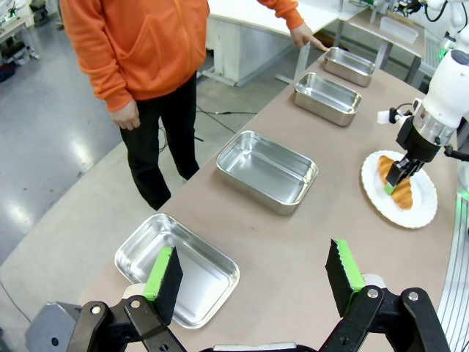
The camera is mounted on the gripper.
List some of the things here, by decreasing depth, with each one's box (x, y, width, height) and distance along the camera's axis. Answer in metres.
clear plastic container: [380, 17, 38, 27]; 1.356 m
rectangular metal tray: [324, 47, 51, 40]; 0.873 m
rectangular metal tray: [295, 73, 67, 54]; 0.735 m
rectangular metal tray: [217, 131, 101, 84]; 0.561 m
white plate: [361, 150, 76, 78]; 0.511 m
rectangular metal tray: [114, 213, 126, 116]; 0.432 m

